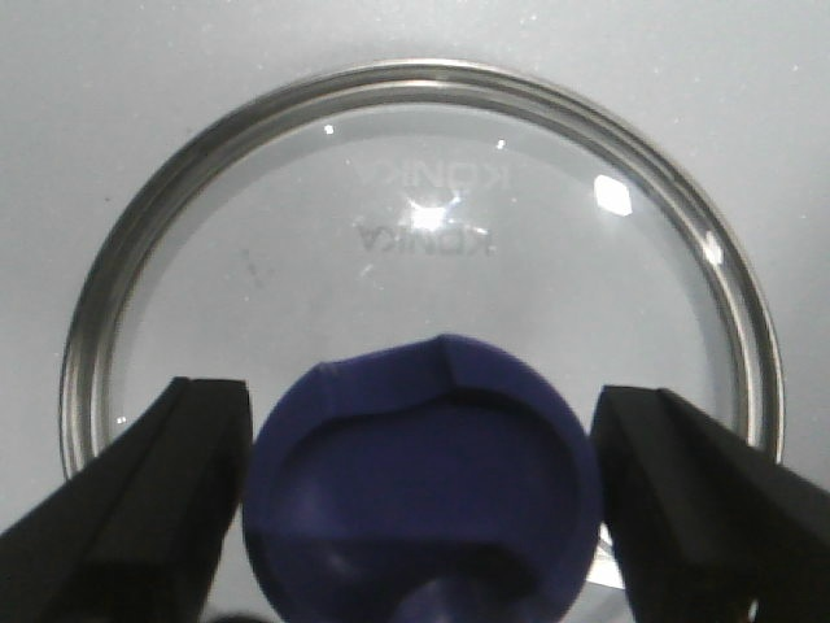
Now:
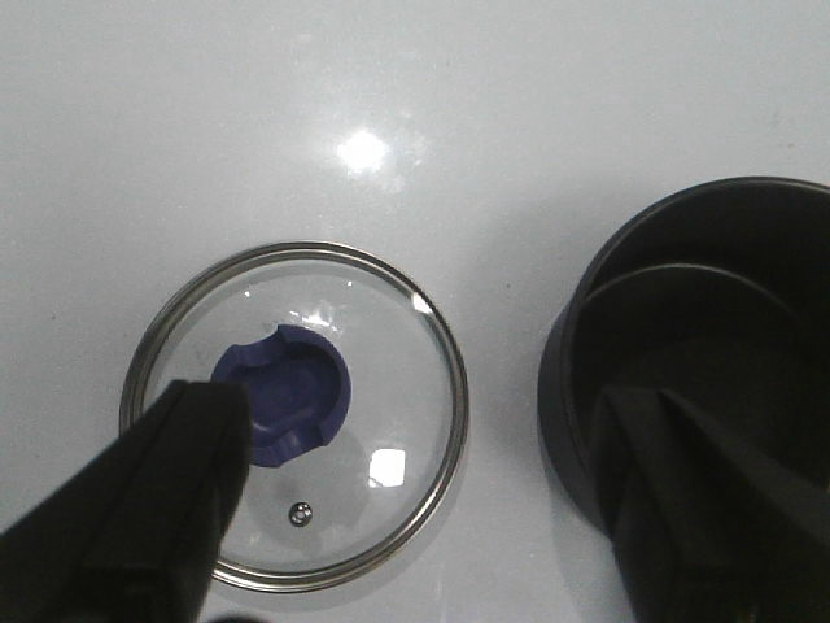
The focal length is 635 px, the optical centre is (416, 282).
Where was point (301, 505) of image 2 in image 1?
out of view
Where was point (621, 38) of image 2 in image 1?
out of view
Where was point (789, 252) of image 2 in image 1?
out of view
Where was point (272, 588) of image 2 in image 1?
out of view
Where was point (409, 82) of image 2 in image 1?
out of view
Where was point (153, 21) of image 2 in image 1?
out of view
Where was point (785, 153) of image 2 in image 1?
out of view
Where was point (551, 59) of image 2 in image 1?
out of view
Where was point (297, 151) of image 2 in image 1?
out of view
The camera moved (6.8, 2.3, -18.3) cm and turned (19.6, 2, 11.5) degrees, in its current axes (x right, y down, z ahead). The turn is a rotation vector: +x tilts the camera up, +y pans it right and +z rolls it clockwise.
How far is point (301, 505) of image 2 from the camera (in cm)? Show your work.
In image 1: out of view, so can't triangulate
Depth by eye ≈ 29.7 cm
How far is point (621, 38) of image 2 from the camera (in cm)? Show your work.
In image 1: out of view, so can't triangulate
Depth by eye ≈ 38.9 cm
